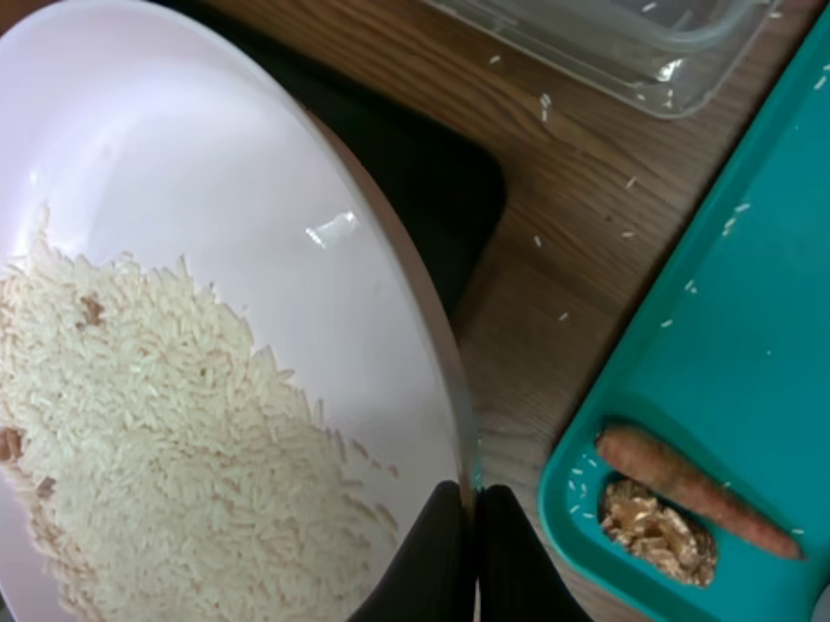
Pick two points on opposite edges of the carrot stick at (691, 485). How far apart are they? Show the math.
Actual span ≈ 12.2 cm
Opposite edges: (603, 434), (800, 549)
Span in the image = √((800 - 603)² + (549 - 434)²) = 228 px
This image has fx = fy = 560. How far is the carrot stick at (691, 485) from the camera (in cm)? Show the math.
Distance from the camera = focal length × actual span / span in the image = 560 × 12.2 / 228 = 30.0 cm
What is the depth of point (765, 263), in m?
0.284
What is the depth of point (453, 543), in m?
0.072
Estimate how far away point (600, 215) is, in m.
0.303
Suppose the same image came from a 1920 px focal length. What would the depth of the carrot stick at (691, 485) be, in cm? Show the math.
Distance from the camera = focal length × actual span / span in the image = 1920 × 12.2 / 228 = 102.7 cm
